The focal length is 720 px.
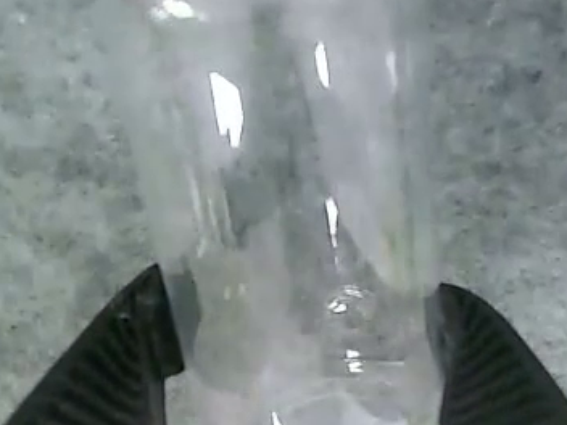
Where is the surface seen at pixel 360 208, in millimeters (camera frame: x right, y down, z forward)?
(12, -1, 117)

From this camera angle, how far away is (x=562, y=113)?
11.6 cm

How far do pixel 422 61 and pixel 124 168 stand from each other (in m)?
0.055

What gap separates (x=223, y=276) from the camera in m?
0.126

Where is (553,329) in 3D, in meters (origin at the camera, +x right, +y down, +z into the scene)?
(0.051, 0.022, 0.136)

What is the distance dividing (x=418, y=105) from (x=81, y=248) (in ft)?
0.223

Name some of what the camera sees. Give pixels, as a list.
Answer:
- clear uncapped bottle (289, 166)

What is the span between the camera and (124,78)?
12.1 centimetres

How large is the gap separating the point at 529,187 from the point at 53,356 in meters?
0.098

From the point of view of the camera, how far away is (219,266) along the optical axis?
0.125m

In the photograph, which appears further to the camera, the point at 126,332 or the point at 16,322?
the point at 16,322

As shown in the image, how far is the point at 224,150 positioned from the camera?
11.6cm

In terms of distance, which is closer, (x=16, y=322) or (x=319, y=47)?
(x=319, y=47)

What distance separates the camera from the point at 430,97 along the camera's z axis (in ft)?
0.376

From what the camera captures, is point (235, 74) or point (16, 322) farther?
point (16, 322)

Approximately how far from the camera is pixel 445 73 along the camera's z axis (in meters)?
0.115

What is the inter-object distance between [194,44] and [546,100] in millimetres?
57

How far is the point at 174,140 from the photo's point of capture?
0.387ft
